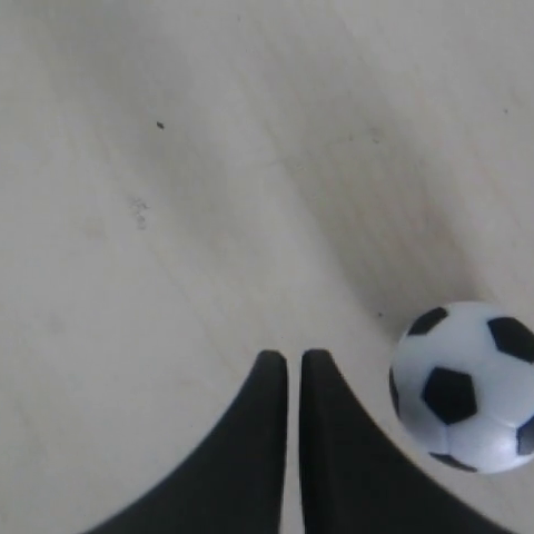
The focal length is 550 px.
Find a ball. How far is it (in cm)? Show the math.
Position in the image: (478, 394)
Endpoints: (432, 455), (520, 321)
Size in the image = √((520 - 432)² + (455 - 321)²) = 160 px
Actual size ≈ 3.1 cm
Depth = focal length × actual size / size in the image = 550 × 3.1 / 160 = 10.7 cm
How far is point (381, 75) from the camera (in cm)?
13.4
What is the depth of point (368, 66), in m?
0.135
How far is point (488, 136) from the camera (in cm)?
13.1
